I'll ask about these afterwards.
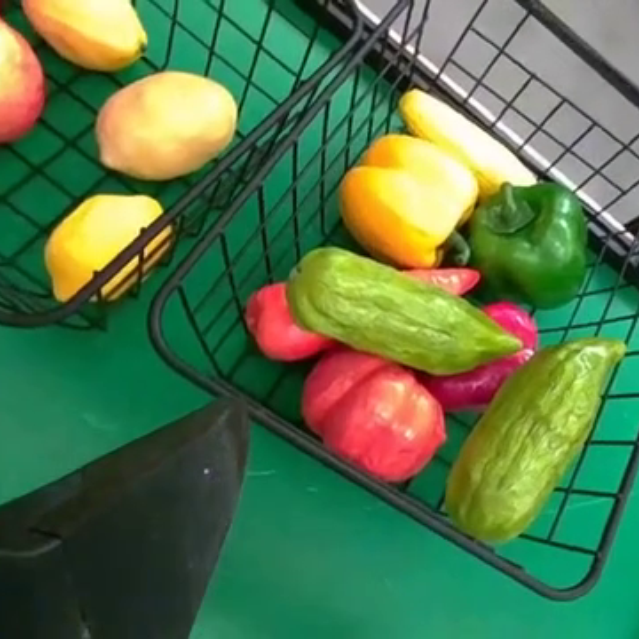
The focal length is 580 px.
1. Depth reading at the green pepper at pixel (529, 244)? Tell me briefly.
Looks like 34.9 cm.
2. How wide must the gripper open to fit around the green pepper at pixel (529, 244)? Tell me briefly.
Close to 7.4 cm.
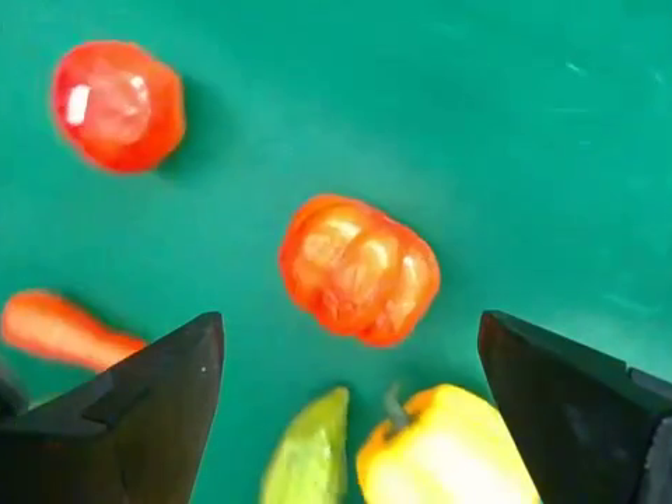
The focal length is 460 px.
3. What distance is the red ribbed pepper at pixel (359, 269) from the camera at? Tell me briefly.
It's roughly 20.4 cm from the lens.
